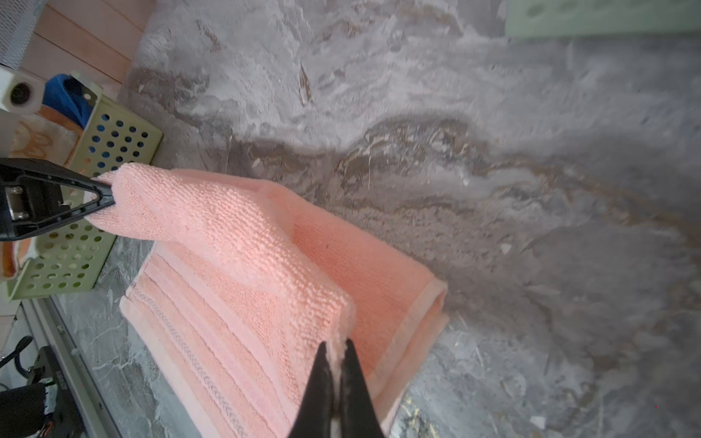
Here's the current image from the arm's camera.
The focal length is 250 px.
From the lens, the spot at (x=112, y=210) is about 22.9 centimetres away.
The 3D distance between the spot at (x=572, y=348) and the spot at (x=55, y=257) comes to 55.0 centimetres.
The distance between the lens and the spot at (x=342, y=367) is 7.8 centimetres.
The camera sees the spot at (x=163, y=67) at a depth of 43.9 centimetres.
The spot at (x=112, y=210) lies at a distance from the spot at (x=340, y=419) of about 27.1 centimetres.
The distance from the camera to the spot at (x=340, y=419) is 6.5 centimetres.
Of the spot at (x=62, y=66) and the spot at (x=55, y=257), the one sitting further away is the spot at (x=62, y=66).
In this image, the depth of the spot at (x=572, y=348) is roughly 12.9 centimetres.
